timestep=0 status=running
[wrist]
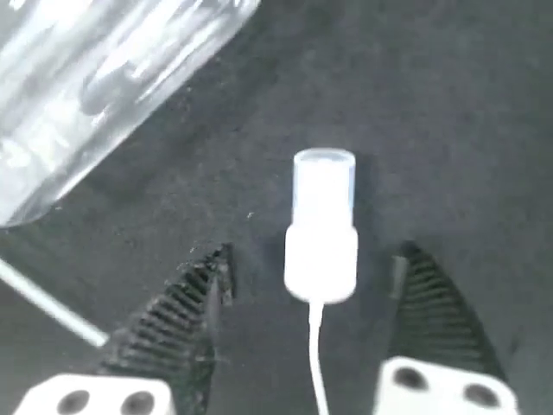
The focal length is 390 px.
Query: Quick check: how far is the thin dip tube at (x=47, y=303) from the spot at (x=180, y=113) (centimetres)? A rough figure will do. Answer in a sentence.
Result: Measured in 3D, the distance from the thin dip tube at (x=47, y=303) to the spot at (x=180, y=113) is 10 centimetres.
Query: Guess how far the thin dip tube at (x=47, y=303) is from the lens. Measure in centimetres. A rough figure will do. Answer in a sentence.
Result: The distance between the camera and the thin dip tube at (x=47, y=303) comes out to 15 centimetres.
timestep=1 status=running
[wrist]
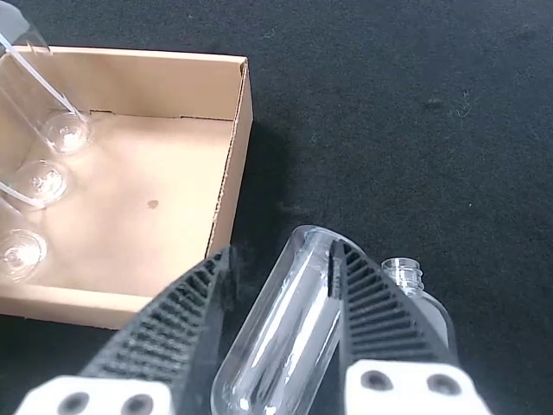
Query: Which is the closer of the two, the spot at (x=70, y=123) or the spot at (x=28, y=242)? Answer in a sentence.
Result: When the spot at (x=70, y=123) and the spot at (x=28, y=242) are compared by distance to the camera, the closer is the spot at (x=28, y=242).
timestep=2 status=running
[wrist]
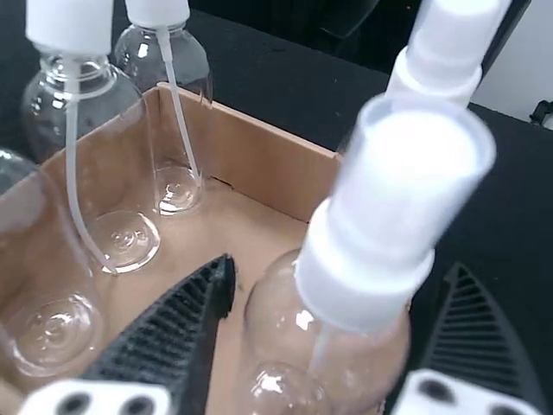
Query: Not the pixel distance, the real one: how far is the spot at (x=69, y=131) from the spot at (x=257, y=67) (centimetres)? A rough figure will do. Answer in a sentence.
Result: From the spot at (x=69, y=131) to the spot at (x=257, y=67) it is 20 centimetres.
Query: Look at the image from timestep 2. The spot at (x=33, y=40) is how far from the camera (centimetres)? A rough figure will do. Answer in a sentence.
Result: As far as I can tell, the spot at (x=33, y=40) is 11 centimetres from the camera.
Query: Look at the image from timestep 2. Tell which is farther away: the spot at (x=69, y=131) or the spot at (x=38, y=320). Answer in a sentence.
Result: Comparing the spot at (x=38, y=320) and the spot at (x=69, y=131), the more distant object is the spot at (x=38, y=320).
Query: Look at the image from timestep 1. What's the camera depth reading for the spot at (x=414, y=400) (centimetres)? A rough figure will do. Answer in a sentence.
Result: As far as I can tell, the spot at (x=414, y=400) is 7 centimetres from the camera.
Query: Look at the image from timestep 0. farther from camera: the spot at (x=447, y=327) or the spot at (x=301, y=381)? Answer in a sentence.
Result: Between the spot at (x=447, y=327) and the spot at (x=301, y=381), the one lying at greater depth is the spot at (x=301, y=381).
